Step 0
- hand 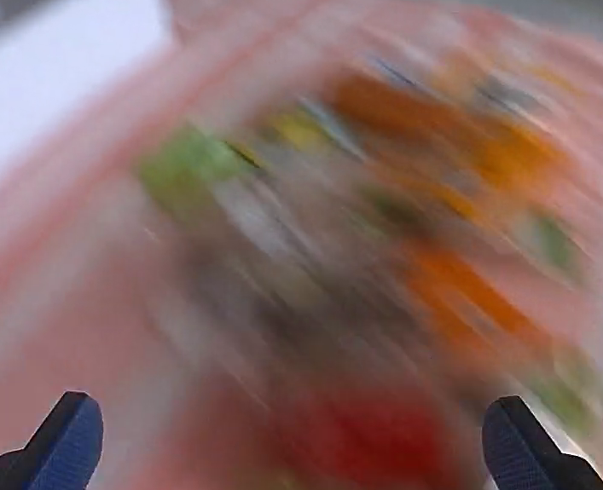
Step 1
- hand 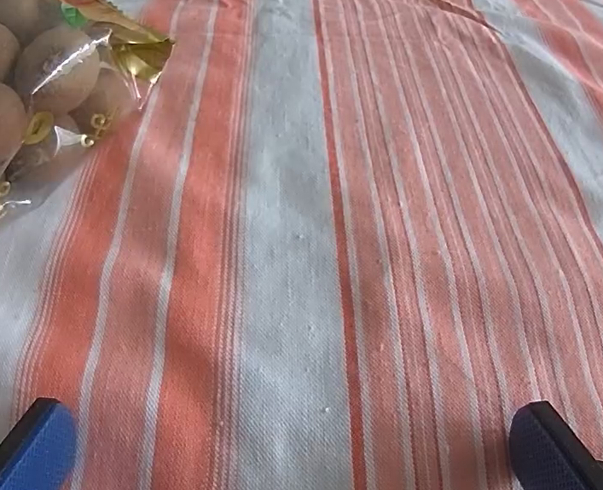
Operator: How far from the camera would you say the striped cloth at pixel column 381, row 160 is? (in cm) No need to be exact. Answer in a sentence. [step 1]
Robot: The estimated depth of the striped cloth at pixel column 381, row 160 from the camera is 17 cm.
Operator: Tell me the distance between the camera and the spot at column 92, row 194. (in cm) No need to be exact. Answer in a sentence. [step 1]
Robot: The spot at column 92, row 194 is at a depth of 16 cm.
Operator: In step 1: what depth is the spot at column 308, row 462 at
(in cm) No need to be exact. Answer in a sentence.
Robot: The spot at column 308, row 462 sits 11 cm from the camera.
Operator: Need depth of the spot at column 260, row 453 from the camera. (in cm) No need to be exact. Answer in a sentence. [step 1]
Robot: The spot at column 260, row 453 sits 11 cm from the camera.
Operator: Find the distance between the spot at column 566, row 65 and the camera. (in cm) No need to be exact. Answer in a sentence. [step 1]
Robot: The depth of the spot at column 566, row 65 is 21 cm.
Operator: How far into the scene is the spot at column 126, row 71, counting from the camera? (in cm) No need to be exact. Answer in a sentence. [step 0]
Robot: The spot at column 126, row 71 lies at roughly 46 cm from the camera.
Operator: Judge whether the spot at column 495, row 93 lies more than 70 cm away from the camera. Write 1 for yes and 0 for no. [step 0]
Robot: 0
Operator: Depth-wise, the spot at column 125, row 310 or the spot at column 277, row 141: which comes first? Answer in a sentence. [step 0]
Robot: From the camera's viewpoint, the closer of the spot at column 125, row 310 and the spot at column 277, row 141 is the spot at column 125, row 310.
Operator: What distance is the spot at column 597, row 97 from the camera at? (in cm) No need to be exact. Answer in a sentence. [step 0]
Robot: Measured from the camera, the spot at column 597, row 97 is 37 cm away.
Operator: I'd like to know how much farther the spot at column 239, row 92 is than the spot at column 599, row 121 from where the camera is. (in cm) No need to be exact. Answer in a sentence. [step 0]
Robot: Taking the spot at column 599, row 121 as the reference, the spot at column 239, row 92 is farther away by 6 cm.
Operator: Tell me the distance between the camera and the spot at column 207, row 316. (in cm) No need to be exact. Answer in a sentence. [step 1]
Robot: The picture puts the spot at column 207, row 316 at a depth of 13 cm.
